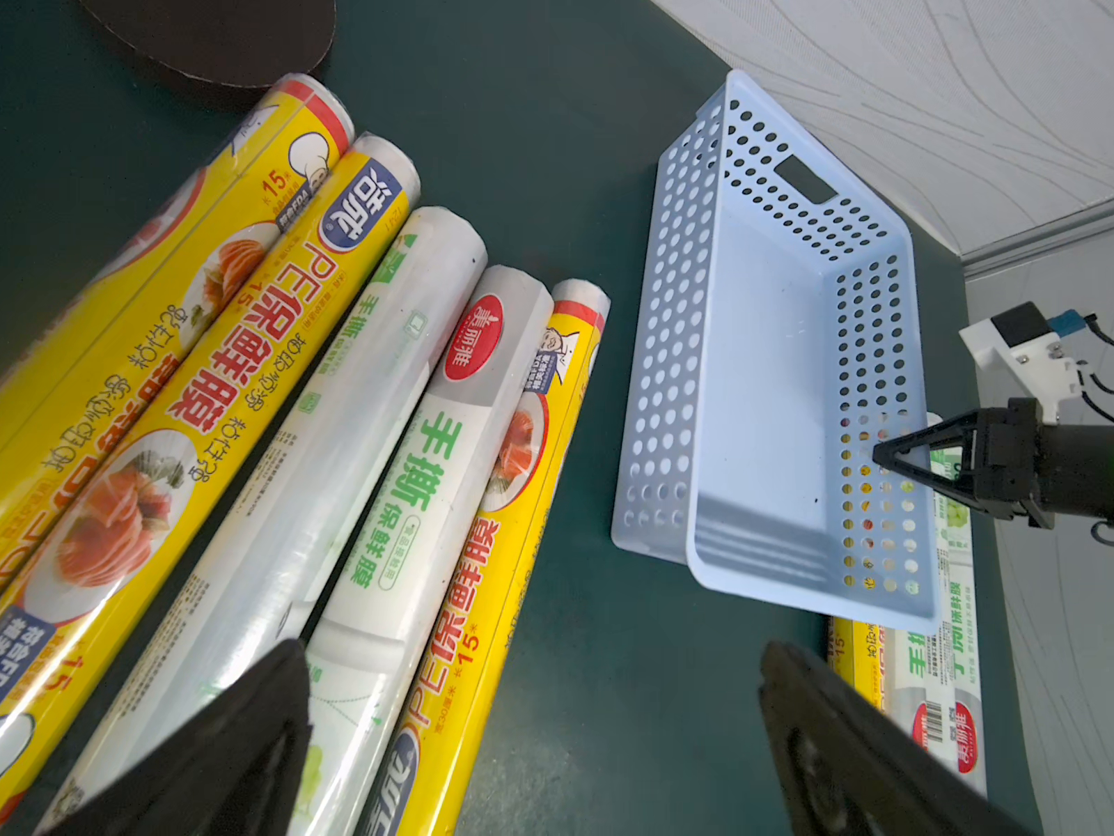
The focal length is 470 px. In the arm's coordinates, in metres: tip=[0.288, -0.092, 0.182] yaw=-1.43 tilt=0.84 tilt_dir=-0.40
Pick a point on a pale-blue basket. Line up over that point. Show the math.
Pale-blue basket: at (764, 375)
Spot straight below the gripper: (393, 590)
Gap right in the picture ~ 0.325 m
Gap up in the picture ~ 0.146 m
Picture right, in the arm's axes = (cos(yaw), sin(yaw)) = (cos(-1.43), sin(-1.43)) = (0.140, -0.990)
Picture up, in the arm's axes = (-sin(yaw), cos(yaw)) = (0.990, 0.140)
Move = gap right * picture right + gap up * picture up = 0.325 * (0.140, -0.990) + 0.146 * (0.990, 0.140) = (0.190, -0.301) m
New position = tip + move = (0.288, -0.092) + (0.190, -0.301) = (0.478, -0.393) m
Distance to move = sqrt(0.190**2 + (-0.301)**2) = 0.356 m
Lined up before the move (within 0.02 m)? 0.356 >= 0.02, so no
